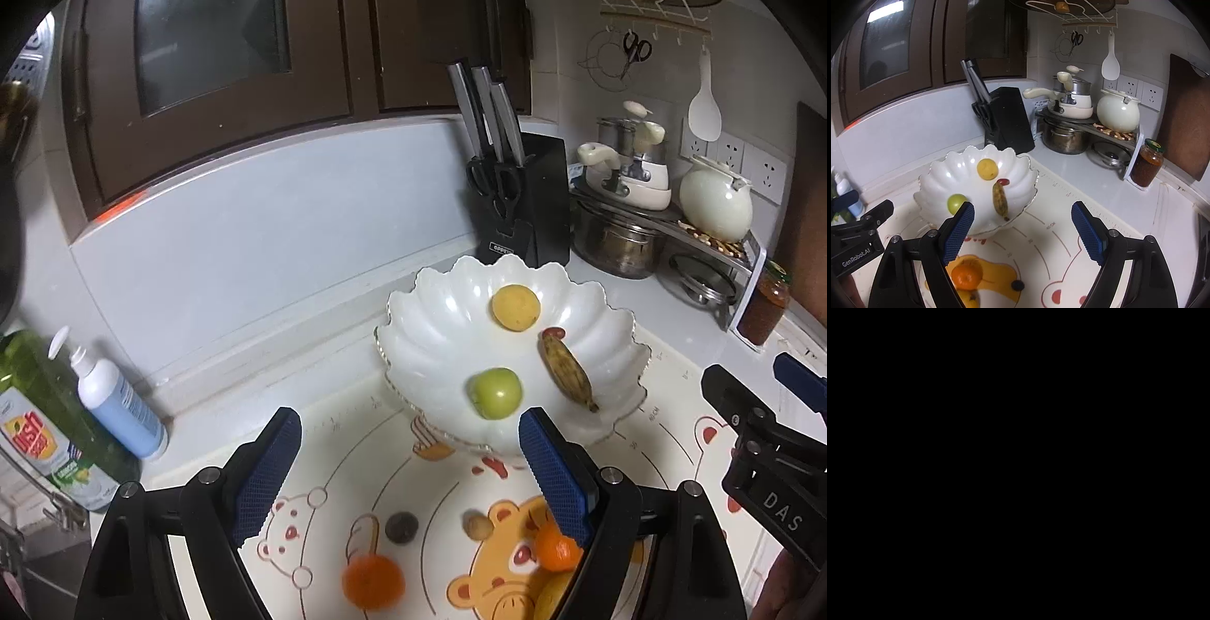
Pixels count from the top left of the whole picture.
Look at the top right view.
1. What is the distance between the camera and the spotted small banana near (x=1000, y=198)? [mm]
303 millimetres.
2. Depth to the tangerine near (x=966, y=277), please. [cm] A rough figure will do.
16 centimetres.
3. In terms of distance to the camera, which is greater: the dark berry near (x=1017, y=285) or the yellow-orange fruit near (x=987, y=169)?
The yellow-orange fruit.
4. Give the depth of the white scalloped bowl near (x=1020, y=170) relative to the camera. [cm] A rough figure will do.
37 centimetres.
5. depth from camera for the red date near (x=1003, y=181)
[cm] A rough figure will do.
36 centimetres.
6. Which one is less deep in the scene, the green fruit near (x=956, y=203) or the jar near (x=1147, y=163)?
The green fruit.
